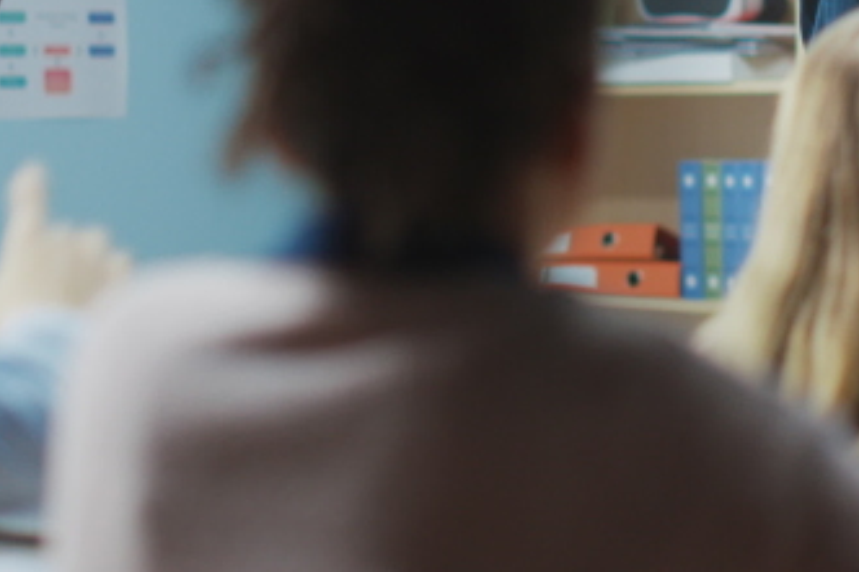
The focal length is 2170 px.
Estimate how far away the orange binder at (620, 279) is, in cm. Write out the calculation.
Opposite edges: (544, 277), (681, 277)
Real span ≈ 27.7 cm
Apparent span = 681 - 544 = 137 px
Distance from the camera = focal length * real span / apparent span = 2170 * 27.7 / 137 = 438.8 cm
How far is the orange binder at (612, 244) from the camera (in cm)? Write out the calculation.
Opposite edges: (548, 249), (678, 248)
Real span ≈ 26.6 cm
Apparent span = sqrt((678 - 548)^2 + (249 - 248)^2) = 130 px
Distance from the camera = focal length * real span / apparent span = 2170 * 26.6 / 130 = 444.0 cm
